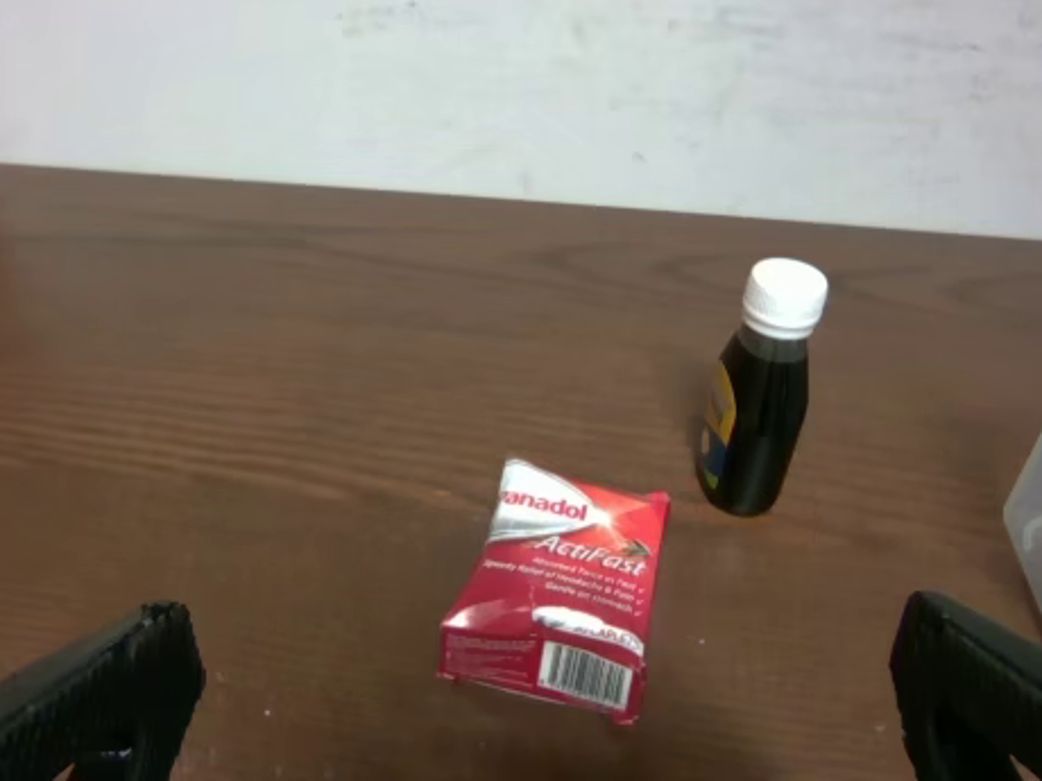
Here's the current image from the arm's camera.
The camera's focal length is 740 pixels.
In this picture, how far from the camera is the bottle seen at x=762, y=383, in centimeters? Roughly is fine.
About 29 centimeters from the camera.
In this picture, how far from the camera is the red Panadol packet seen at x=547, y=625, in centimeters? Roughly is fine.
About 24 centimeters from the camera.
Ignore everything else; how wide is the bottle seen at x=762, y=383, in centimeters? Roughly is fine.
Approximately 4 centimeters.
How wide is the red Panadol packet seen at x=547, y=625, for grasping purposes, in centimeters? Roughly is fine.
Best guess: 6 centimeters.
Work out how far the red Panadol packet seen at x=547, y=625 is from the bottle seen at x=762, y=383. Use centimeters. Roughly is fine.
12 centimeters or so.
